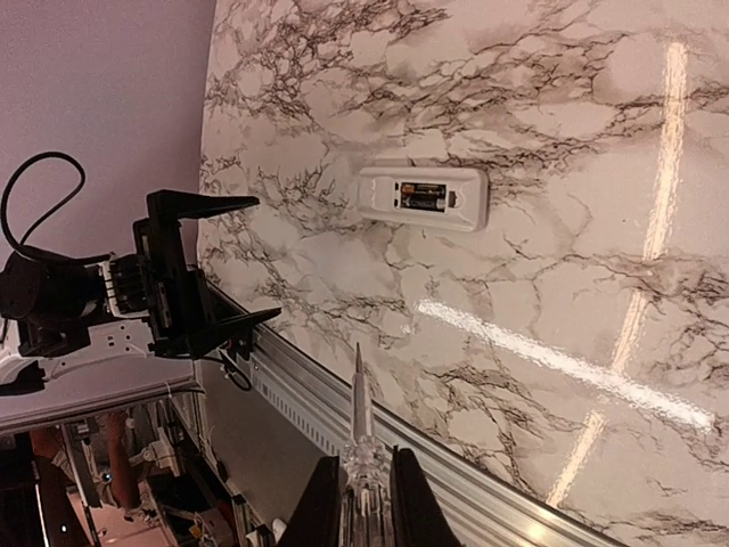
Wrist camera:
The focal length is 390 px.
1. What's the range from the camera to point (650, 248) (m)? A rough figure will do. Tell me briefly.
Point (650, 248) is at a depth of 0.20 m.
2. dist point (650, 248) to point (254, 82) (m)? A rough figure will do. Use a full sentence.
The actual distance between point (650, 248) and point (254, 82) is close to 0.53 m.
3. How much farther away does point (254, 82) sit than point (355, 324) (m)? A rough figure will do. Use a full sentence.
The difference in camera distance, point (254, 82) minus point (355, 324), is 0.10 m.
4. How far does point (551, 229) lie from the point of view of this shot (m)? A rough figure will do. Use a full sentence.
As far as I can tell, point (551, 229) is 0.25 m from the camera.
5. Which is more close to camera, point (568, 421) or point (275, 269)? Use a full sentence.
The nearer to the camera, of point (568, 421) and point (275, 269), is point (568, 421).
